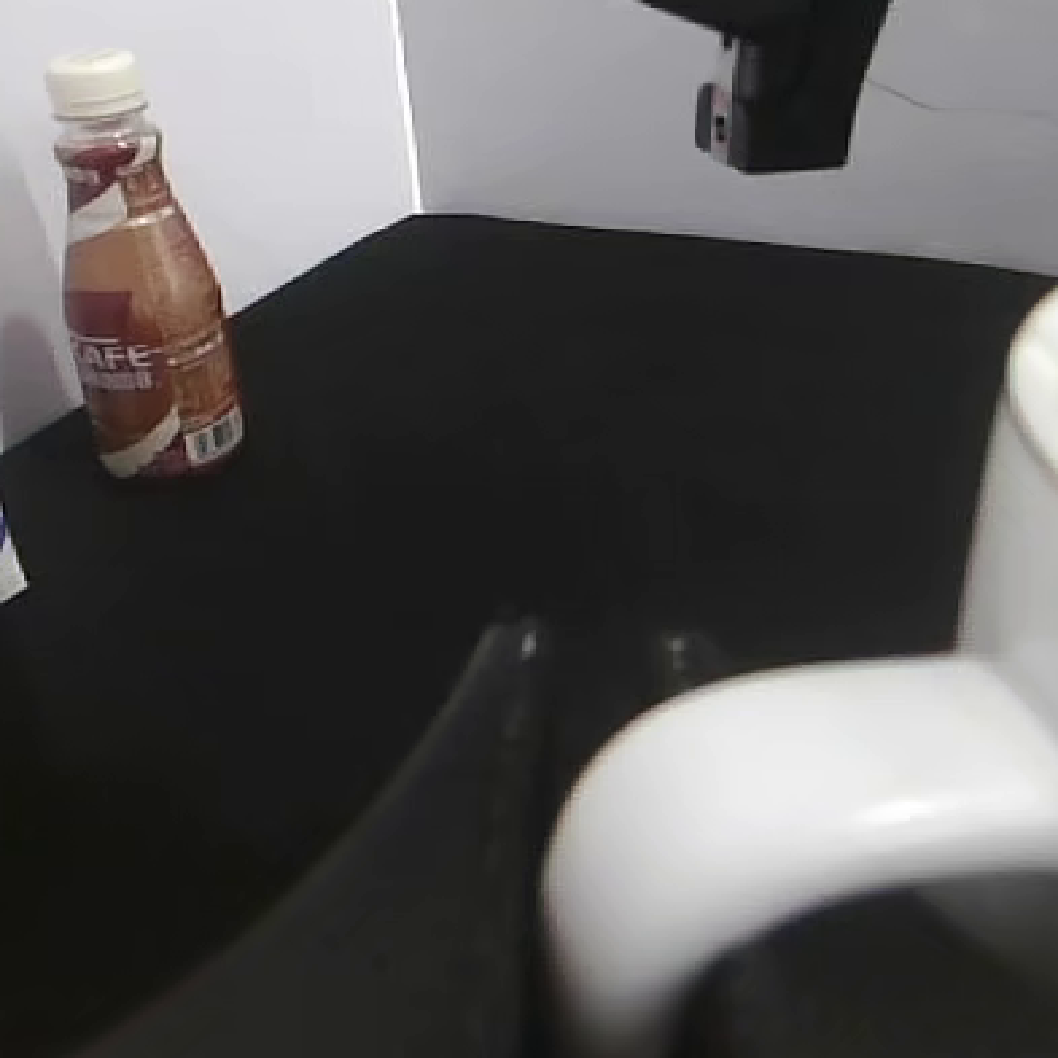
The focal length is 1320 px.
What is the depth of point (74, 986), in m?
0.299
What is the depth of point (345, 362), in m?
0.617
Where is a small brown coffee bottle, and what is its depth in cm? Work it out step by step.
Location: (141, 284)
Endpoints: (102, 55), (171, 475)
Span in pixels = √((171 - 102)² + (475 - 55)²) = 426 px
Physical span ≈ 15.9 cm
Distance from the camera = focal length × physical span / span in pixels = 1320 × 15.9 / 426 = 49.3 cm
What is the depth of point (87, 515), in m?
0.501
